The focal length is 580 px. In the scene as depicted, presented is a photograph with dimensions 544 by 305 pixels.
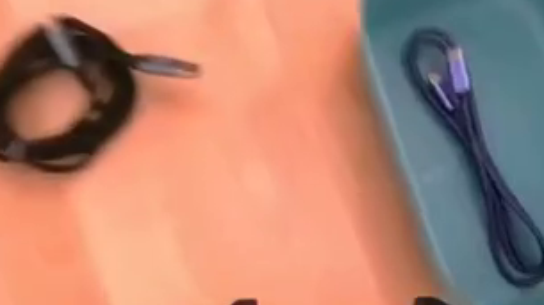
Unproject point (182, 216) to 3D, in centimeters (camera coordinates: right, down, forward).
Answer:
(-4.8, 3.5, 31.3)

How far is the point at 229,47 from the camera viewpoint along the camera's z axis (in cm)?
33.9

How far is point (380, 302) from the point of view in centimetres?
30.7

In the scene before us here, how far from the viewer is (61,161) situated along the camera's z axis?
306mm

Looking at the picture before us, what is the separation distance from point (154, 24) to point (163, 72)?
3.9 centimetres

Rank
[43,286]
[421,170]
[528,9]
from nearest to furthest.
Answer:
[43,286] → [421,170] → [528,9]

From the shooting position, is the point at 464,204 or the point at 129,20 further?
the point at 129,20

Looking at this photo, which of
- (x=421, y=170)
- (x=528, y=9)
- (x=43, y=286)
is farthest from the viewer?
(x=528, y=9)

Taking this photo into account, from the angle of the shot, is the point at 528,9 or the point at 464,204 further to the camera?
the point at 528,9

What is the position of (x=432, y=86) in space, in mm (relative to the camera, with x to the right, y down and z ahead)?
(89, -36, 328)

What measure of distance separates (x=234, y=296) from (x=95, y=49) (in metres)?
0.150

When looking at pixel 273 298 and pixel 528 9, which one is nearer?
pixel 273 298

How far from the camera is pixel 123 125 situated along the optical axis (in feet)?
1.058

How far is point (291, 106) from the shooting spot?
332 millimetres

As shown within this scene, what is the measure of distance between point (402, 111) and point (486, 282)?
10.5cm

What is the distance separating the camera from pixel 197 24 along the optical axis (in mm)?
341

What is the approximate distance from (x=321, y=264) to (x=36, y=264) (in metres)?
0.152

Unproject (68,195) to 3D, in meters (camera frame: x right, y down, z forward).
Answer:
(-0.110, 0.024, 0.313)

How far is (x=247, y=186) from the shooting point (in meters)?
0.319

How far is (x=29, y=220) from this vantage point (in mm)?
308

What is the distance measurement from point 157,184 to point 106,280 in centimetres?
5.8

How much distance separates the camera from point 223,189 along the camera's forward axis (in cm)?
31.8

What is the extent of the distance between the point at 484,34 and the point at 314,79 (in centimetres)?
10.3
